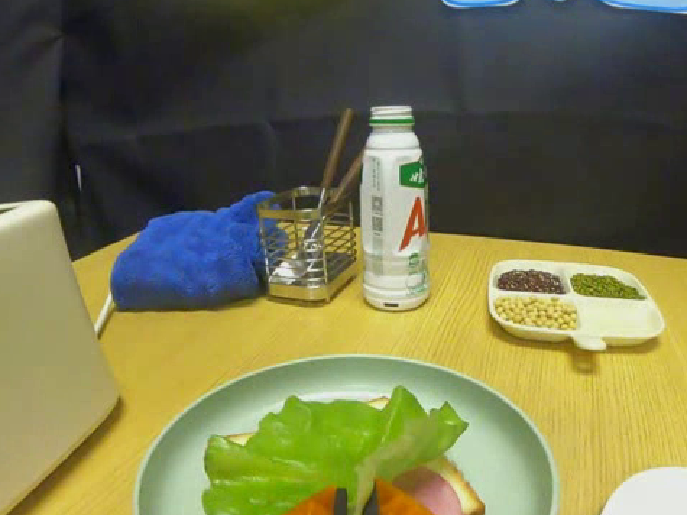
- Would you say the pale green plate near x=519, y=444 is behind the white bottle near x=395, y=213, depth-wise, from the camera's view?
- no
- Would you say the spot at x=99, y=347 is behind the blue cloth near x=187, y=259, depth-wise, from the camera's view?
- no
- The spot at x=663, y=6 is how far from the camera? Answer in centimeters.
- 42.8 cm
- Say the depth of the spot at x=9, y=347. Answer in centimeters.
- 21.0 cm
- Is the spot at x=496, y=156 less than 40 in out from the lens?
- yes
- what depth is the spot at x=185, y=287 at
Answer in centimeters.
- 46.8 cm
